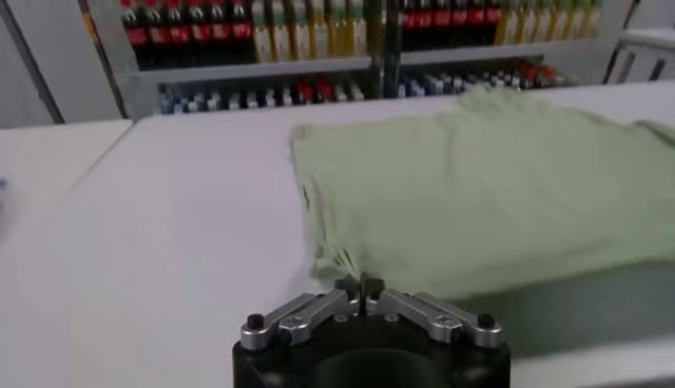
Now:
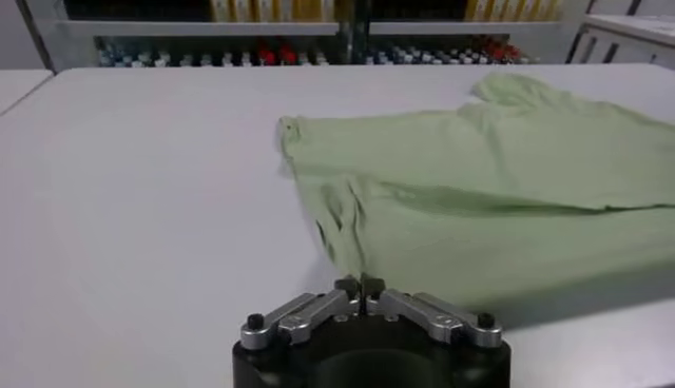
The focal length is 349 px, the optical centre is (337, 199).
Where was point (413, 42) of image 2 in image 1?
[444, 69]
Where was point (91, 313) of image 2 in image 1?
[170, 310]
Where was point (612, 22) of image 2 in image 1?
[652, 37]
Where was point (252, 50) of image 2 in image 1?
[292, 85]
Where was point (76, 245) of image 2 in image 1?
[157, 260]
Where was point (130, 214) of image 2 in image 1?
[195, 236]
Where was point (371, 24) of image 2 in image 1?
[402, 55]
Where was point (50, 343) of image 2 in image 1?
[144, 330]
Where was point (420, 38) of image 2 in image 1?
[450, 65]
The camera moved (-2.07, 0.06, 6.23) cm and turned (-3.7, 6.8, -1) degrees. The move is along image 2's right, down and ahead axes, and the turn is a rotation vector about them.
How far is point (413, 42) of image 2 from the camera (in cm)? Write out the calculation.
In image 1: (444, 69)
Lens distortion: small
With the camera's turn undone = (444, 69) rotated by (3.7, -6.8, 1) degrees = (405, 48)
Shift in x = 405 - 413 = -8 px, too small to triangulate
Depth ≈ 158.5 cm
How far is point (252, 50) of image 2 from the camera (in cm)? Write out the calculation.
In image 1: (292, 85)
Lens distortion: small
With the camera's turn undone = (292, 85) rotated by (3.7, -6.8, 1) degrees = (250, 55)
Shift in y = 55 - 50 = 5 px, too small to triangulate
Depth ≈ 139.8 cm
